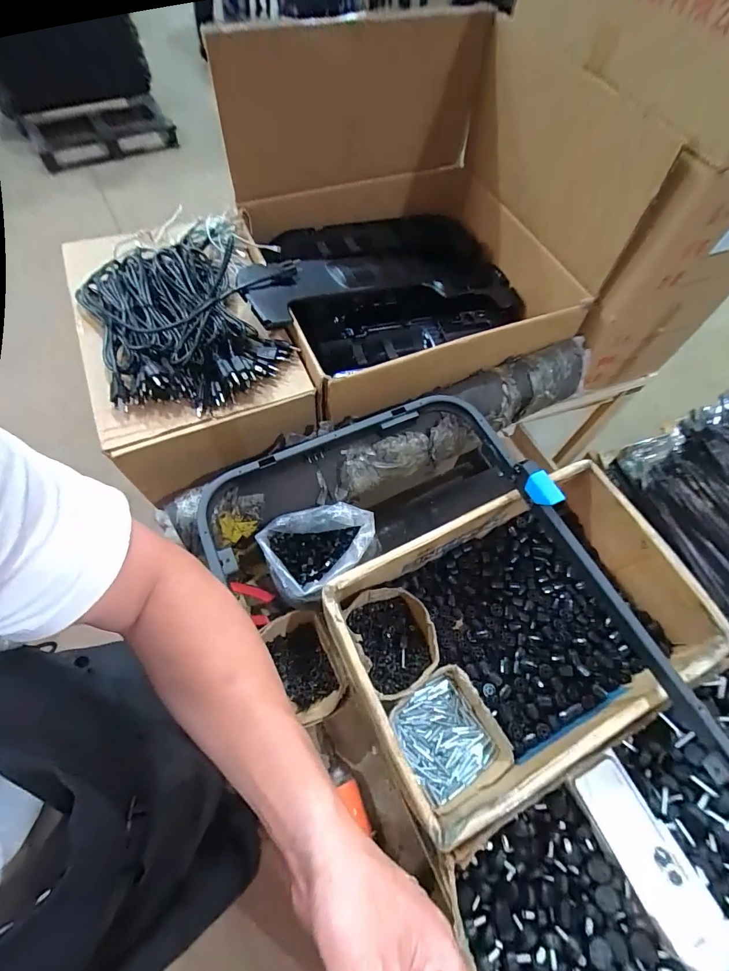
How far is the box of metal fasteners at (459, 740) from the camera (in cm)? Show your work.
Edge pixels: (415, 689), (480, 790)
Real size ≈ 18.4 cm
Apparent size = √((480 - 415)² + (790 - 689)²) = 120 px
Focal length ≈ 420 px
Depth = focal length · real size / apparent size = 420 · 18.4 / 120 = 64.4 cm
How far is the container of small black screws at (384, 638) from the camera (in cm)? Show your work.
Edge pixels: (367, 590), (411, 689)
Real size ≈ 18.4 cm
Apparent size = √((411 - 367)² + (689 - 590)²) = 108 px
Depth = focal length · real size / apparent size = 420 · 18.4 / 108 = 71.6 cm
